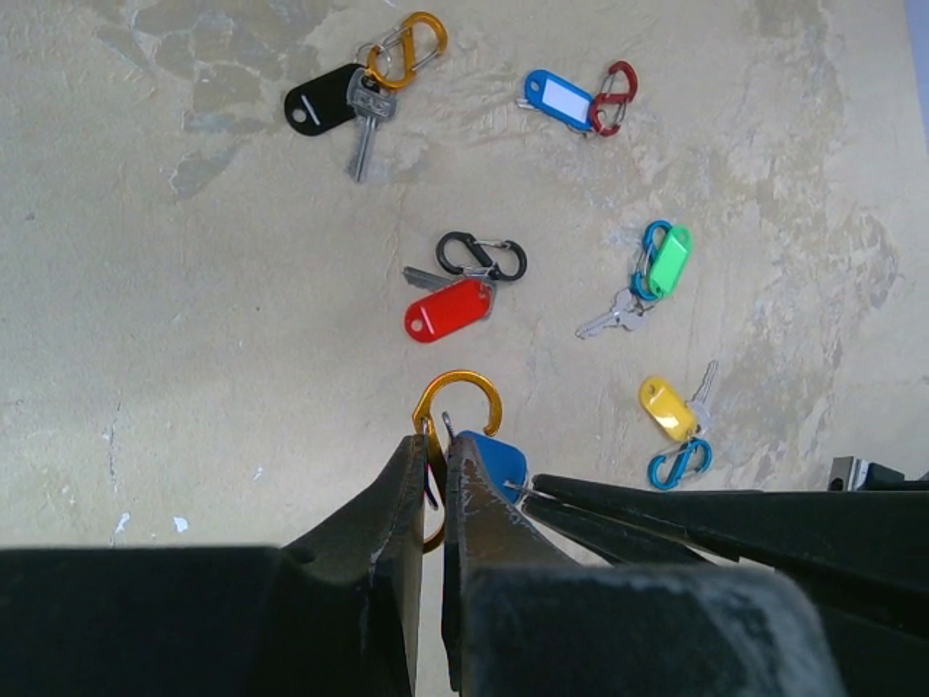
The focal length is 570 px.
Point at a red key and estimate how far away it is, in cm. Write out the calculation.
Position in the image: (462, 304)
Edge pixels: (406, 330), (490, 290)
Size in the image = sqrt((490 - 406)^2 + (330 - 290)^2) = 93 px
Actual size: about 4.9 cm
Distance = focal length * actual size / size in the image = 570 * 4.9 / 93 = 30.0 cm
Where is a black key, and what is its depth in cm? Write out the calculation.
Position in the image: (317, 108)
Edge pixels: (318, 79), (338, 123)
Size in the image = sqrt((338 - 318)^2 + (123 - 79)^2) = 48 px
Actual size: about 2.1 cm
Distance = focal length * actual size / size in the image = 570 * 2.1 / 48 = 24.9 cm
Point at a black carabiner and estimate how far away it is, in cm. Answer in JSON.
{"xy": [475, 246], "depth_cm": 29.3}
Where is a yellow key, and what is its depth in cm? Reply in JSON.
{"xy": [662, 402], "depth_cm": 35.5}
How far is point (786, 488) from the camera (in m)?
0.414
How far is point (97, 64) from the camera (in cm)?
22.5
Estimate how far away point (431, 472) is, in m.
0.126
